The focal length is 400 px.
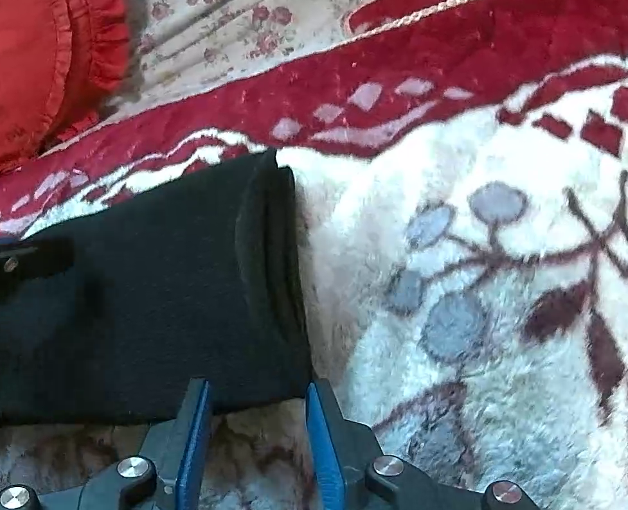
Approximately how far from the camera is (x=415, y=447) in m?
0.122

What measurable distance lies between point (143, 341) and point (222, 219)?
5.7cm

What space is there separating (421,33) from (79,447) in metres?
0.337

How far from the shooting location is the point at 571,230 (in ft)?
0.465

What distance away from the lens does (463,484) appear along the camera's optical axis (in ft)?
0.367

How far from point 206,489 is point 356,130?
0.200 metres

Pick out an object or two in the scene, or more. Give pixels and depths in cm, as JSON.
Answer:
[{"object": "red frilled round cushion", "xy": [5, 61], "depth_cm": 32.7}]

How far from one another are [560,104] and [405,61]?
0.361ft

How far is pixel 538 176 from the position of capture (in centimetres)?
16.4

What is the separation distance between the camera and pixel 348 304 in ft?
0.533

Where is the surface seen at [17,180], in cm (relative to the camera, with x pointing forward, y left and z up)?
(31.1, 29.1, 8.4)

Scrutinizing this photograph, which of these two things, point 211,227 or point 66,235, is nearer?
point 211,227

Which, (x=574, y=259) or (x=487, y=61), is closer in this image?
(x=574, y=259)

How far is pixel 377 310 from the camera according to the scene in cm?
16.0

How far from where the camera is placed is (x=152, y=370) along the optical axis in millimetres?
132

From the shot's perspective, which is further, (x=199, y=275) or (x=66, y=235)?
(x=66, y=235)

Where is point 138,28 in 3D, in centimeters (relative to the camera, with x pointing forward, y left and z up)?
(41.3, 21.0, 29.9)

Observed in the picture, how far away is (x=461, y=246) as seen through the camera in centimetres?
15.5
